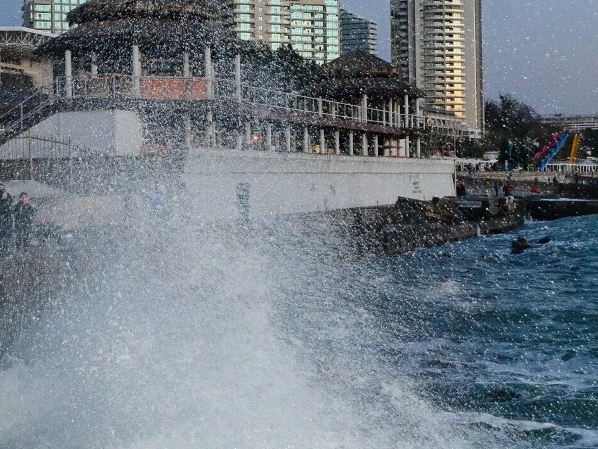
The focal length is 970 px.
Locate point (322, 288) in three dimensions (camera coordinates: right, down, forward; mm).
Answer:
(757, 2019, 30740)

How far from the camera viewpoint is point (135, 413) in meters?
8.21

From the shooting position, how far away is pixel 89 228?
75.4 ft

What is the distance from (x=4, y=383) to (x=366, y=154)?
5096 centimetres

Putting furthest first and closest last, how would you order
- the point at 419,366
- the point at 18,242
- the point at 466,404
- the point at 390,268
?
the point at 390,268
the point at 18,242
the point at 419,366
the point at 466,404

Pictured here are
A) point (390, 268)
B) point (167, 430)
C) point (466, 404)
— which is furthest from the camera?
point (390, 268)

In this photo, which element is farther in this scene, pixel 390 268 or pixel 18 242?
pixel 390 268

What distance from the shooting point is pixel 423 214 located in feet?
171

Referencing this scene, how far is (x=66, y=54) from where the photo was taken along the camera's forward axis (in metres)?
37.9

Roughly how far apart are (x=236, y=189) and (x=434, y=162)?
96.0ft

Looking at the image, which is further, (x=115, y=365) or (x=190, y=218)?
(x=190, y=218)

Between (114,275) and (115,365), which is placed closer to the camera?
(115,365)

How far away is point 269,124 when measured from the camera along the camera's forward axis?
4903 centimetres

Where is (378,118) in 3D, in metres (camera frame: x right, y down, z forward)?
(5.21, -6.92, 63.32)

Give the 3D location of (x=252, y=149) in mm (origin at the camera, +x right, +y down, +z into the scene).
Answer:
(-1957, -3187, 41475)

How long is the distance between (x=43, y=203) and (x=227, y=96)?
14.8 metres

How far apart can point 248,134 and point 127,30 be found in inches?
400

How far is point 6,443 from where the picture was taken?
752 centimetres

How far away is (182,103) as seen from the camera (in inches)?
1487

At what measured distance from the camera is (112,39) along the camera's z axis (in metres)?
38.0

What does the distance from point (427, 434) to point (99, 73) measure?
30.5 metres

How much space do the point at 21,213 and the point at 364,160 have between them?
110 ft

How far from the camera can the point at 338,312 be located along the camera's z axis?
24020mm
